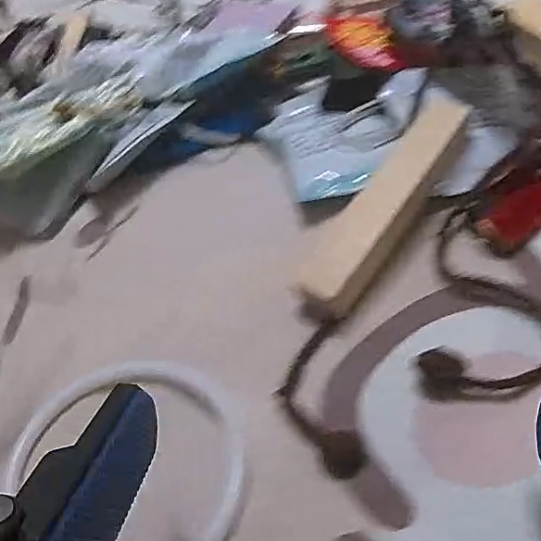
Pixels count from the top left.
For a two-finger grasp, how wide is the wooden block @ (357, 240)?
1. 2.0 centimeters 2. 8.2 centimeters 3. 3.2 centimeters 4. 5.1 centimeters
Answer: 1
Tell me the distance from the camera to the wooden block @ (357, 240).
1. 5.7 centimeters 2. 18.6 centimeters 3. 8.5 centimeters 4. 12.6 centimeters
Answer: 2
